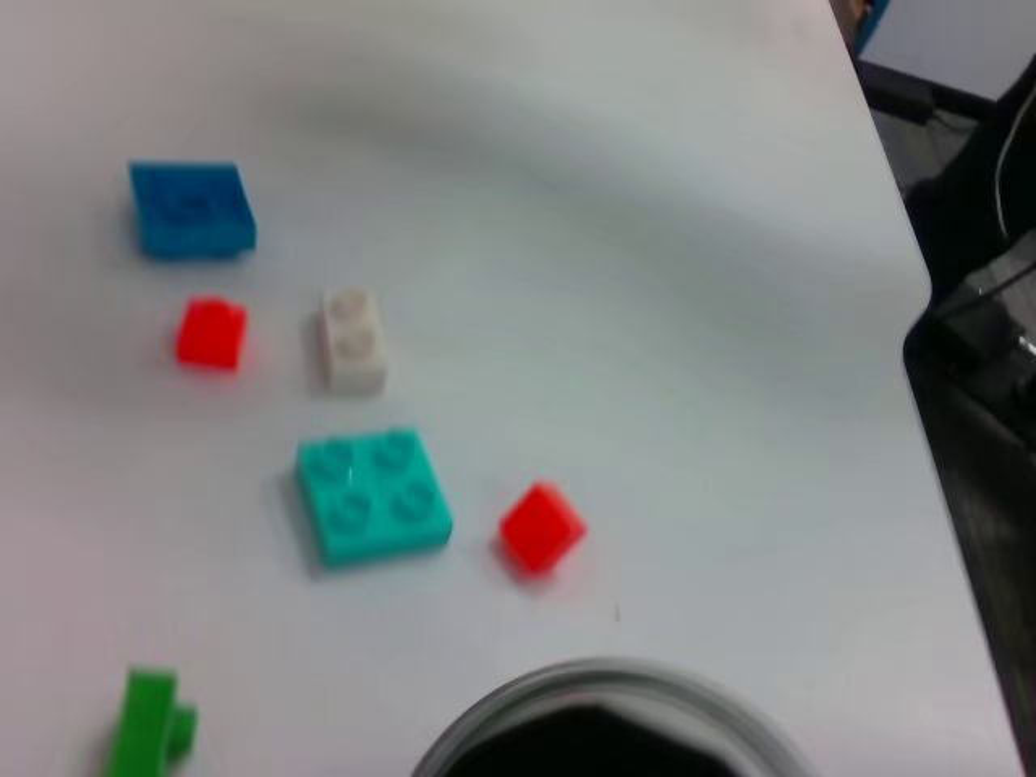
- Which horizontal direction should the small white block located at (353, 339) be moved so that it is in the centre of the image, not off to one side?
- right
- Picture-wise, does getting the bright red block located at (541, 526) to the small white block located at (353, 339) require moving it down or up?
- up
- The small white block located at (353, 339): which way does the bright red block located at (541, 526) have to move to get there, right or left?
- left
